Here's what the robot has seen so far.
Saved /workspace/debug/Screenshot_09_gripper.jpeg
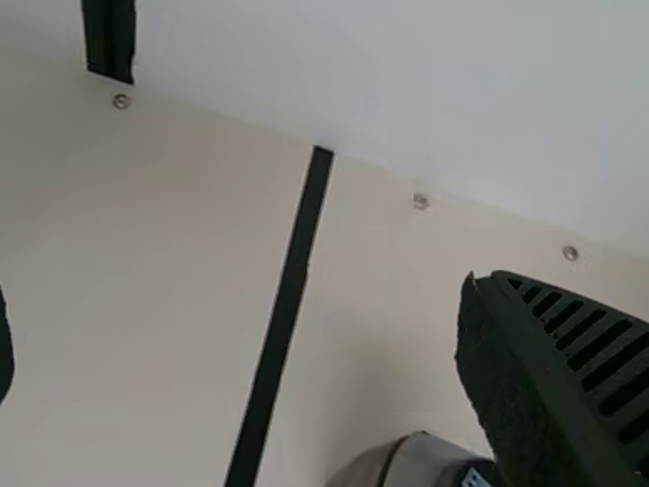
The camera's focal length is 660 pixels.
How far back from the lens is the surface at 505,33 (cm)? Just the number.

41

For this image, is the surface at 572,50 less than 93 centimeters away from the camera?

Yes.

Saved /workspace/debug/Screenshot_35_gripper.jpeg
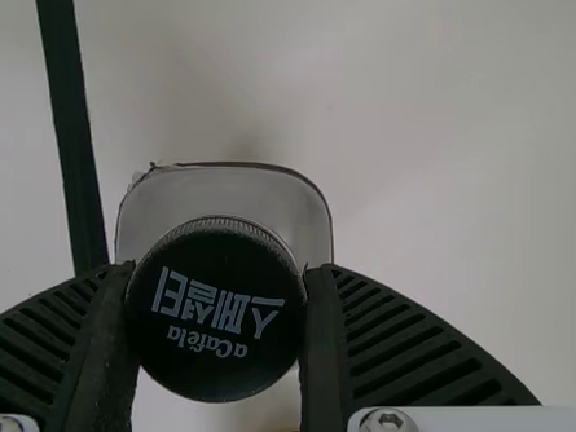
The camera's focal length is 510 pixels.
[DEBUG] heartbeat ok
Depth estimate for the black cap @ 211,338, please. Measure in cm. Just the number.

10

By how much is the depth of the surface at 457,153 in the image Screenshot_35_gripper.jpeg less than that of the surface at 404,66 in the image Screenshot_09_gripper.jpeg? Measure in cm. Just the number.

16

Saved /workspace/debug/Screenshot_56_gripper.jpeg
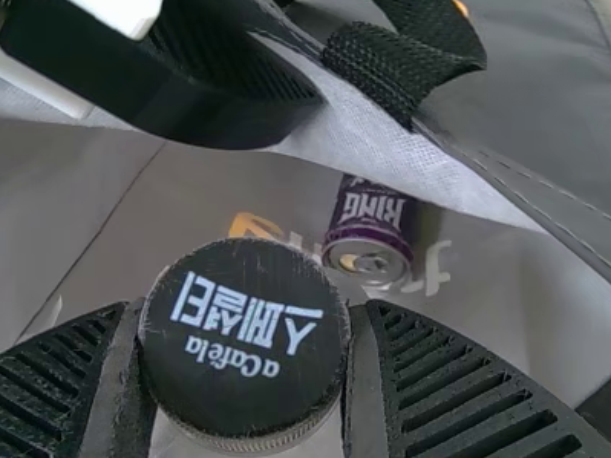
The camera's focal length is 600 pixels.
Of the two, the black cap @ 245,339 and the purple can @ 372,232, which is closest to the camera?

black cap

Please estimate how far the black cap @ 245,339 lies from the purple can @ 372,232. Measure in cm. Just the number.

25

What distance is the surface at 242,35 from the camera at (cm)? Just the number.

18

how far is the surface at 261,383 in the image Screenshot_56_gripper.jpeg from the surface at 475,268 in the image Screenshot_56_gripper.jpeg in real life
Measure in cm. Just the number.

33

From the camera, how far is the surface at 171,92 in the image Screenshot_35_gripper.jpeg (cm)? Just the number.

28

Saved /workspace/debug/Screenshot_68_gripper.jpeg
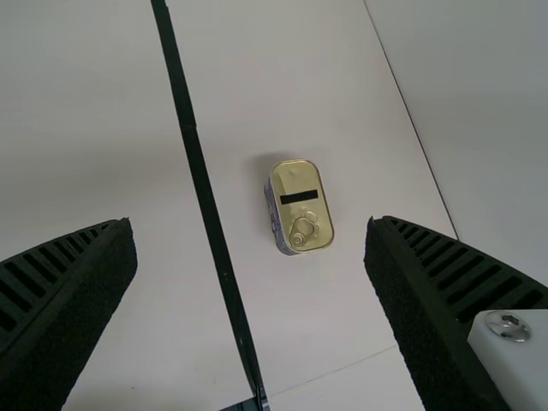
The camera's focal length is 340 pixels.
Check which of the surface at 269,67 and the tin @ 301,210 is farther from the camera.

surface at 269,67

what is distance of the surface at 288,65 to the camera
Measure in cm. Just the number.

46

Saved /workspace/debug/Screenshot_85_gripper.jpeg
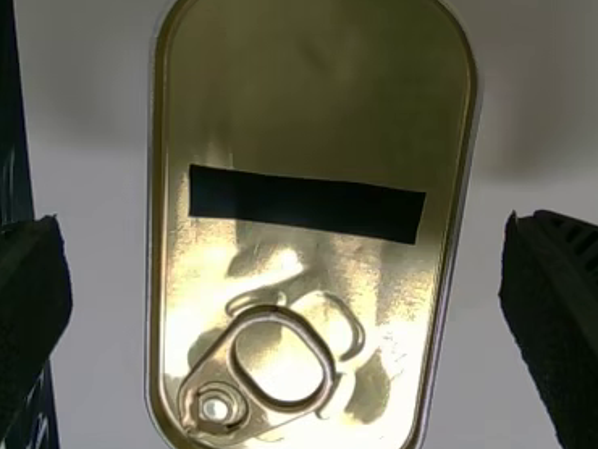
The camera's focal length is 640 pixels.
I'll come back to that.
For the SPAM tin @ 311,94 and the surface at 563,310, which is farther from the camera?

SPAM tin @ 311,94

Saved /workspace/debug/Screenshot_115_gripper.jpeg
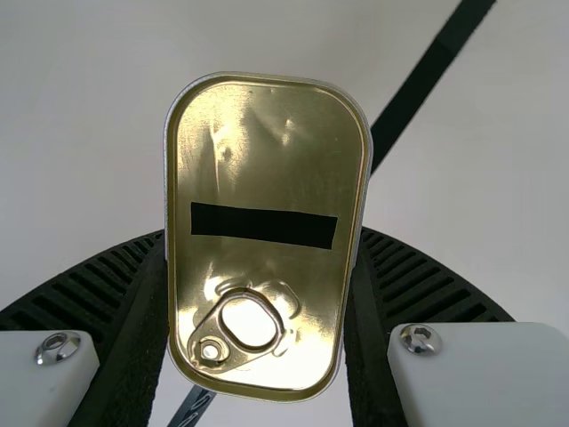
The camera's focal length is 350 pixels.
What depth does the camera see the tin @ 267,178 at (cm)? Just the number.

9

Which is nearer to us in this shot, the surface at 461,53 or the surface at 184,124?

surface at 184,124

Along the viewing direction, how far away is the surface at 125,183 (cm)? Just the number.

24

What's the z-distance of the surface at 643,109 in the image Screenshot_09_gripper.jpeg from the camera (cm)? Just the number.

45

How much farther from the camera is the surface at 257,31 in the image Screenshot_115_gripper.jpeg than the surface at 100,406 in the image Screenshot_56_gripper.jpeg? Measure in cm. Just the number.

14

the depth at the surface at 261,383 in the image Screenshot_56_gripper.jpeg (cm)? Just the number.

10

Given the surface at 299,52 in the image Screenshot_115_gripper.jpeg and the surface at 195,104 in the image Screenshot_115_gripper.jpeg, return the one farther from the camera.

surface at 299,52 in the image Screenshot_115_gripper.jpeg

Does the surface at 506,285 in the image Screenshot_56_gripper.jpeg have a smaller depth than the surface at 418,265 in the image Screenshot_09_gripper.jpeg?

Yes.

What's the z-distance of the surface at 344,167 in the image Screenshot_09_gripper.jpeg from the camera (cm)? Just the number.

55

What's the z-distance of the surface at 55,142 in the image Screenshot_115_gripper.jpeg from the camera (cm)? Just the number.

24

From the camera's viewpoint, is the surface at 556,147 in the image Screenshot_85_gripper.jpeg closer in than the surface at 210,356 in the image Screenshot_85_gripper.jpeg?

No.

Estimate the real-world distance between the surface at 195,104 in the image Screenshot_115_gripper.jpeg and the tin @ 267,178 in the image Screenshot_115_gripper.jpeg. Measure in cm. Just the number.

3

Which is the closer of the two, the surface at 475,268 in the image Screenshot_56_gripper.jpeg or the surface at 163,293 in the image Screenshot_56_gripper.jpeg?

surface at 163,293 in the image Screenshot_56_gripper.jpeg

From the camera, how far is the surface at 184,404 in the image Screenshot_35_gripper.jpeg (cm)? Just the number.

29

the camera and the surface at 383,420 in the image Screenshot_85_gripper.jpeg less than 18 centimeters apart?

Yes.

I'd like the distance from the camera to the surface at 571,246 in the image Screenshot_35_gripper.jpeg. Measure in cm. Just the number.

31

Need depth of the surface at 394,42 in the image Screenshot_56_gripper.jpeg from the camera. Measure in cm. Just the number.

15

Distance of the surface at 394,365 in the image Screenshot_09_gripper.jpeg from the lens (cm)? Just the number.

49

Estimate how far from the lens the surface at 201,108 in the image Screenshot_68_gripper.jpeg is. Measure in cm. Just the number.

41

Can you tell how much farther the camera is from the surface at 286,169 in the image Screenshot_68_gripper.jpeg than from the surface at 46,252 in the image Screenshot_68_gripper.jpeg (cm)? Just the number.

28

